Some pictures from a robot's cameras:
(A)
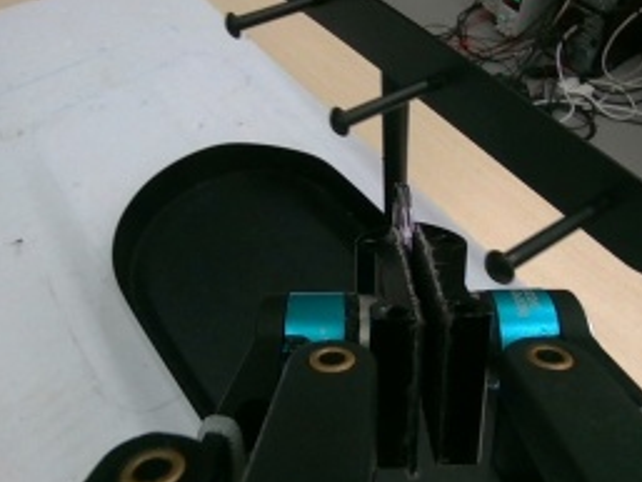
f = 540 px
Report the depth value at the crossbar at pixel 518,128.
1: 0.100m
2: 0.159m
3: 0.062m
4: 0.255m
2
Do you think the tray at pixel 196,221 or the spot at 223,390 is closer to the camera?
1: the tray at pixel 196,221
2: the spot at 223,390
2
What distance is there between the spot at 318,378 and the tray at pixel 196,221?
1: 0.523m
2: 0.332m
2
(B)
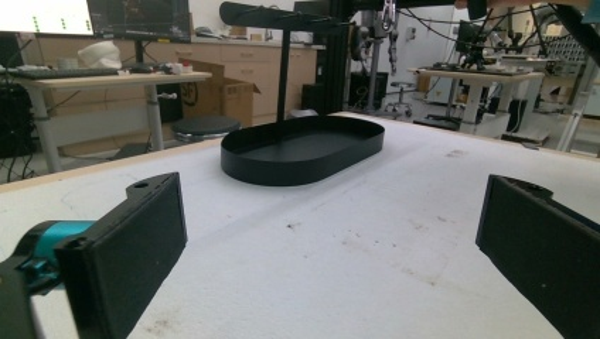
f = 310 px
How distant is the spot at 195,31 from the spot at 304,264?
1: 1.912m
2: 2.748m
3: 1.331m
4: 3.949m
2
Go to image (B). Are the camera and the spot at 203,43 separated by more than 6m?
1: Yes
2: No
2
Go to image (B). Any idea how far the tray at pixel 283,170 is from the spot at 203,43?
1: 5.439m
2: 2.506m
2
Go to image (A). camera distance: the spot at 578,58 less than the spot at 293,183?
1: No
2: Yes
1
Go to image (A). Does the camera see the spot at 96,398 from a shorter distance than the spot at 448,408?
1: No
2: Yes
1
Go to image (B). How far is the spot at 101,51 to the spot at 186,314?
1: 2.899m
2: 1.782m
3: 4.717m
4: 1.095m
2
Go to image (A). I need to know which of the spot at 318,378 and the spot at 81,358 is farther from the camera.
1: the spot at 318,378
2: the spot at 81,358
2
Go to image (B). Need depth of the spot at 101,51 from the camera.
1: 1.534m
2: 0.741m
1
